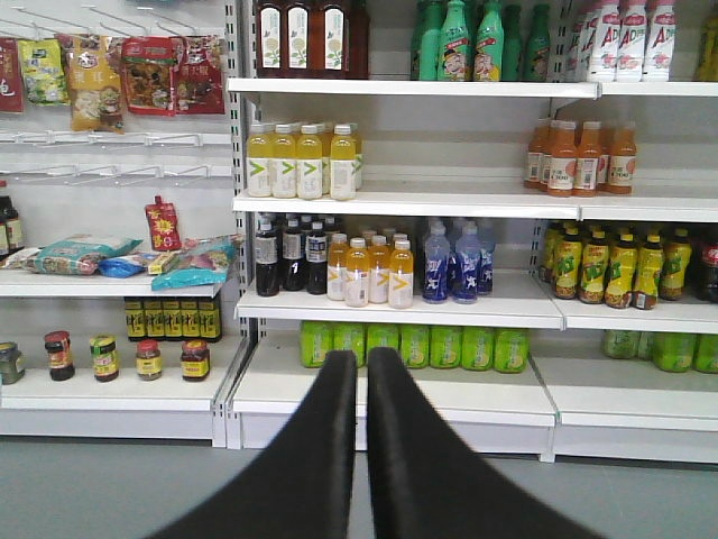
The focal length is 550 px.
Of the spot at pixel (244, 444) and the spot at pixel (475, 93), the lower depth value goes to the spot at pixel (475, 93).
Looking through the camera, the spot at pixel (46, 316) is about 1.87m away.
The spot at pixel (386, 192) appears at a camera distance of 1.54m.
